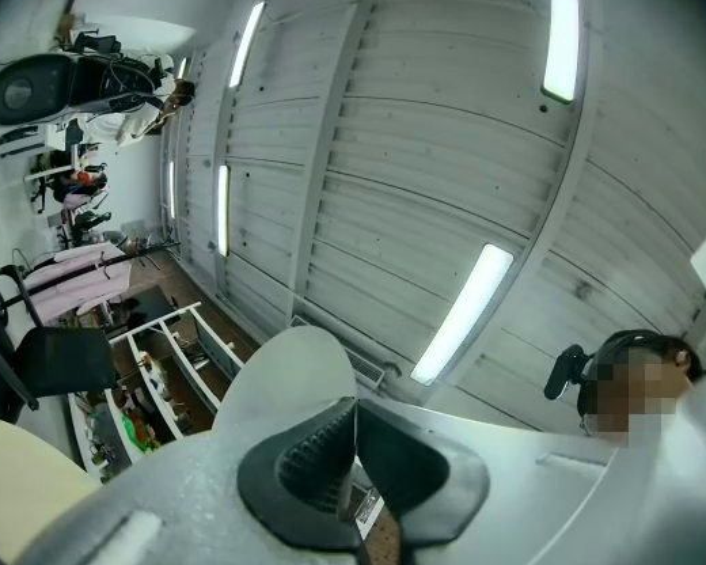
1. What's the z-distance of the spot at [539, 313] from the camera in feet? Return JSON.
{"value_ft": 4.2}
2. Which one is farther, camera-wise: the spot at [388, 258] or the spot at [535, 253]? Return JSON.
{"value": "spot at [388, 258]"}
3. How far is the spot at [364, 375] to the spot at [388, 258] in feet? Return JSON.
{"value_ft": 4.0}
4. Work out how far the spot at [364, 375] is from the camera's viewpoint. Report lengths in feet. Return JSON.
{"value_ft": 6.6}
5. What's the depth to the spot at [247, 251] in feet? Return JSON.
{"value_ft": 9.7}
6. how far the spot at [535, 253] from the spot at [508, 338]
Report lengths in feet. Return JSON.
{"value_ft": 2.5}
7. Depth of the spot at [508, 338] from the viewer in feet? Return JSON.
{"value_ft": 4.7}
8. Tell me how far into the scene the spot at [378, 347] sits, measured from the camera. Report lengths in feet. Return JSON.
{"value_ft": 6.7}
